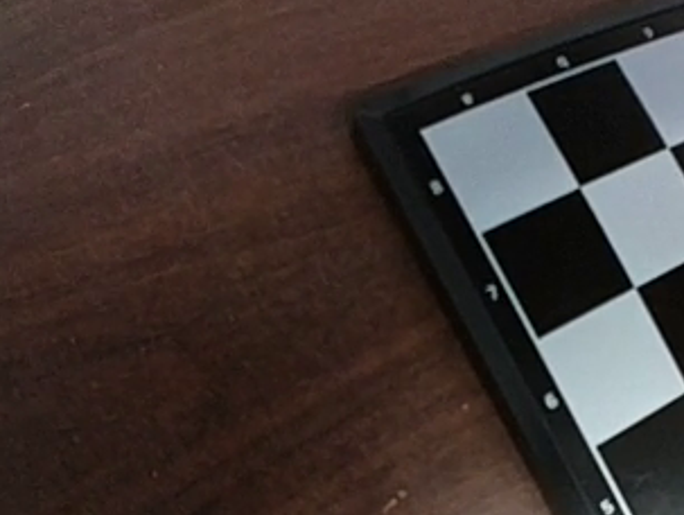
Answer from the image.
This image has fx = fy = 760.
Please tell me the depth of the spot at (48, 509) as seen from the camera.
~19.4cm

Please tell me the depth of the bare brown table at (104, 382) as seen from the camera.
~20.3cm

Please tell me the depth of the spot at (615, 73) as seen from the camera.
~21.1cm

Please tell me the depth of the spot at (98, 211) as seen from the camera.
~21.5cm

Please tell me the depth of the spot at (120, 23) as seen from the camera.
~23.1cm

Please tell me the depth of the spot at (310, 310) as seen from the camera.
~20.8cm

